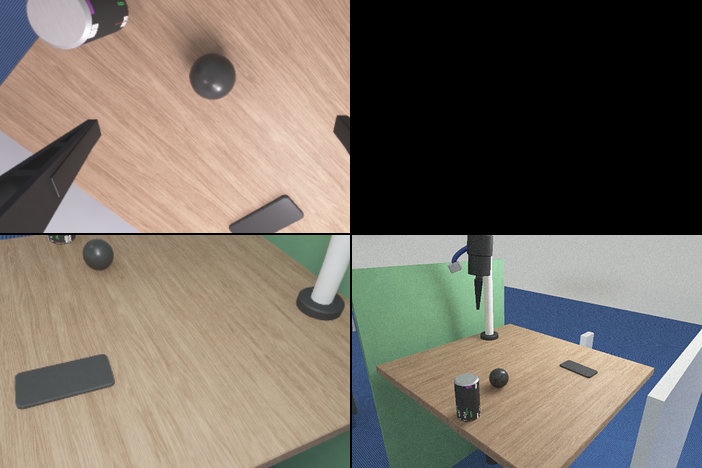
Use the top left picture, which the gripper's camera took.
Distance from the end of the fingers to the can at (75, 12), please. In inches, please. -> 8.5 inches
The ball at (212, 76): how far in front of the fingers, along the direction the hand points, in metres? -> 0.213 metres
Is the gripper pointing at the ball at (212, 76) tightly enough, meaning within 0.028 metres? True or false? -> false
